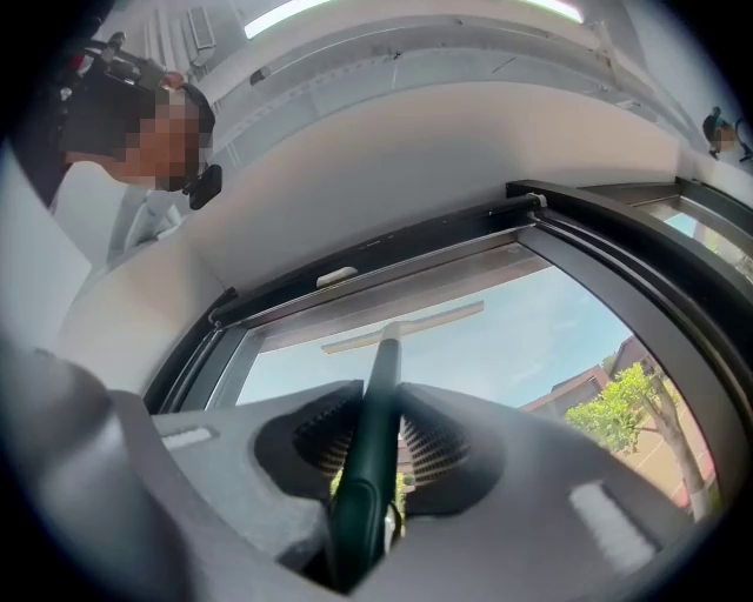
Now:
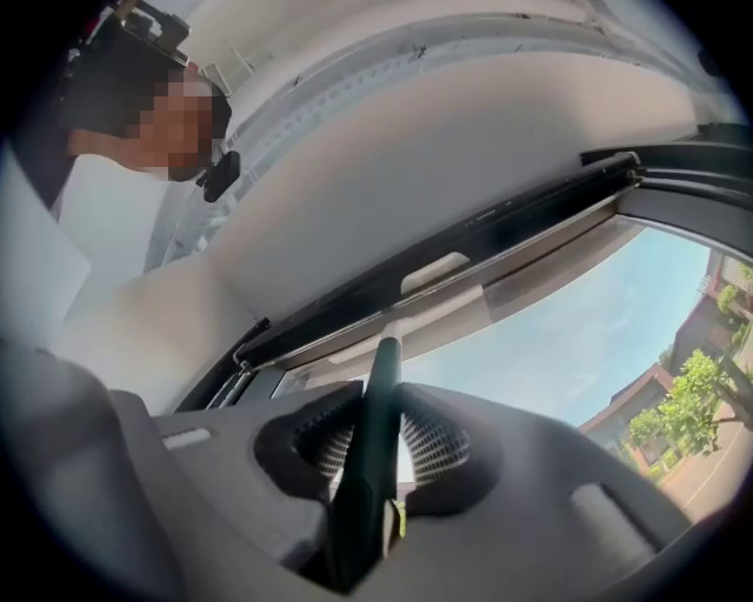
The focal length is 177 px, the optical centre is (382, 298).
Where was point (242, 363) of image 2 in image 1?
[216, 323]
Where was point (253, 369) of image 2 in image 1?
[224, 327]
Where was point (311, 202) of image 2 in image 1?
[270, 204]
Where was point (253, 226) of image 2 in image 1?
[224, 215]
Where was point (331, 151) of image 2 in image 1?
[287, 166]
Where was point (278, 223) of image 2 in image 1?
[244, 216]
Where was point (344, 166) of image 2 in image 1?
[296, 180]
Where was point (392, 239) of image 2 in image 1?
[328, 239]
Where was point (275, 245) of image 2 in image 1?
[242, 232]
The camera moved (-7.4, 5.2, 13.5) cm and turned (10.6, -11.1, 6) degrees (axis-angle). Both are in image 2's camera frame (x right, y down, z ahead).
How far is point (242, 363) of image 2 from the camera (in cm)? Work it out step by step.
Same point in image 1: (216, 323)
Lens distortion: too large to triangulate
Depth by eye ~ 28.3 cm
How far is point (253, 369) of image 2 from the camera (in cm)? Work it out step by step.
Same point in image 1: (224, 327)
Lens distortion: too large to triangulate
Depth by eye ~ 28.3 cm
